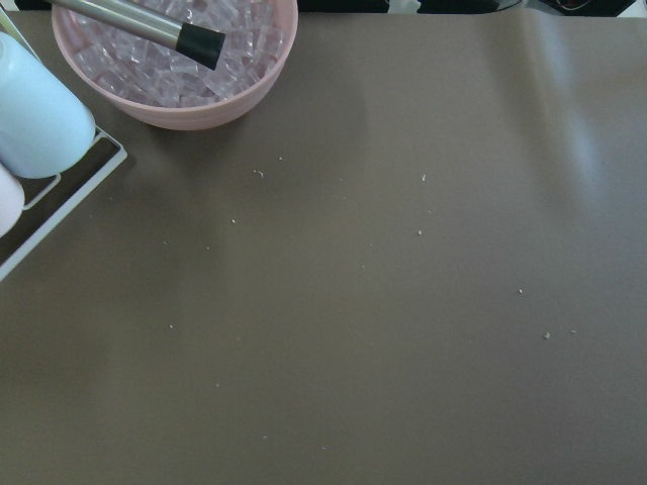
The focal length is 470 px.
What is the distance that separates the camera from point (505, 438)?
42.5 centimetres

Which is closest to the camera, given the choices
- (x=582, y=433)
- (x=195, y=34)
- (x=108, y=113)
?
(x=195, y=34)

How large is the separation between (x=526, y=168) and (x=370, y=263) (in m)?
0.204

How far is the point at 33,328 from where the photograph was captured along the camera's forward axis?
409mm

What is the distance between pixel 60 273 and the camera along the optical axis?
0.424 m

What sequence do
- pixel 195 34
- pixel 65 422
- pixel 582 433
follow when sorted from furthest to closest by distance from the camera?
pixel 582 433
pixel 65 422
pixel 195 34

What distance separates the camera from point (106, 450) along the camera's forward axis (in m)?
0.389

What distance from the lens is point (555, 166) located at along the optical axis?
50.9cm

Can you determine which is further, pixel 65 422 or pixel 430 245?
pixel 430 245

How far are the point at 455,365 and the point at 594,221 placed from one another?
0.722ft

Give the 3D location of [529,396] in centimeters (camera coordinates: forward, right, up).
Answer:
(43.7, 19.1, -14.1)

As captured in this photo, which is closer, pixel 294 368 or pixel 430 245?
pixel 294 368

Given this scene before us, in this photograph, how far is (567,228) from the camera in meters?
0.489

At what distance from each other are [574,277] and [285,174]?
1.018ft

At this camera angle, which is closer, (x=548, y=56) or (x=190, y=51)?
(x=190, y=51)

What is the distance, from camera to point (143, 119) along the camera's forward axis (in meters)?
0.416

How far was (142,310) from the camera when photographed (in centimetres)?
42.3

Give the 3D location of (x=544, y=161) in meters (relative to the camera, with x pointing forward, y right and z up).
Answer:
(0.509, 0.238, 0.091)

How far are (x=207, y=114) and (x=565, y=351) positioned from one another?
1.313 feet

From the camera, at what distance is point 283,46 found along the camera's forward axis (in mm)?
432

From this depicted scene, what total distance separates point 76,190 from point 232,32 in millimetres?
206

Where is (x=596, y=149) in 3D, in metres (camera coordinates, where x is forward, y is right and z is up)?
(0.520, 0.303, 0.107)

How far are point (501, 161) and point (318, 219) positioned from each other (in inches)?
8.25
